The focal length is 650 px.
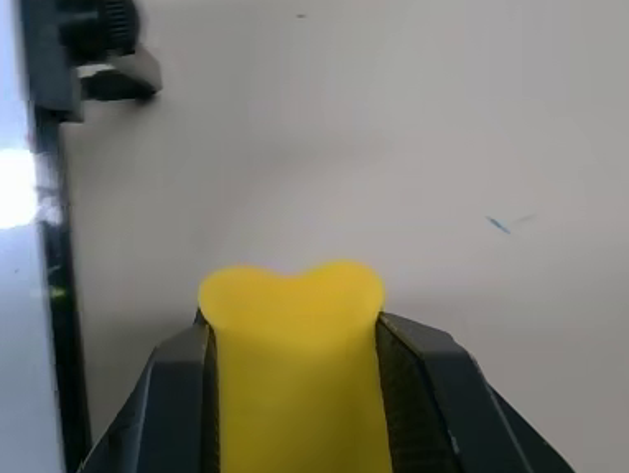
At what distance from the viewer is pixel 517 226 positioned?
16.5cm

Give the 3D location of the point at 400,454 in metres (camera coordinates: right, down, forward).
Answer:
(0.011, 0.028, 0.083)

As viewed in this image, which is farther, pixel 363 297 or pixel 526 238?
pixel 526 238

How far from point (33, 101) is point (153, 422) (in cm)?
7.1

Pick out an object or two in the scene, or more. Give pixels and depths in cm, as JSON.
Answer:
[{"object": "small knob", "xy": [111, 10], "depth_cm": 11.6}, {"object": "yellow eraser", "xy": [293, 434], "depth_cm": 8.8}]

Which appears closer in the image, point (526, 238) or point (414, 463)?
point (414, 463)

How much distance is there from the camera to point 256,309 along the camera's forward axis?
0.321ft

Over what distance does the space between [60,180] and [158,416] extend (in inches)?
2.54

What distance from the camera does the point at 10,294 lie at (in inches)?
4.25

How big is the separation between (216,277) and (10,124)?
0.170ft

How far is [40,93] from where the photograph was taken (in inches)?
4.35

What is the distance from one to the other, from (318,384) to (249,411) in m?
0.011

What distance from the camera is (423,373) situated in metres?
0.076

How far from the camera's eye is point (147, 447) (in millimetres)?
63

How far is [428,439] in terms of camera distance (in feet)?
0.235

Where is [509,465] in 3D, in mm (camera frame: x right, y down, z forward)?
(20, 23, 66)

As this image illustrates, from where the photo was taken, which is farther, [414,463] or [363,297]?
[363,297]

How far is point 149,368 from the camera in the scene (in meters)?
0.077
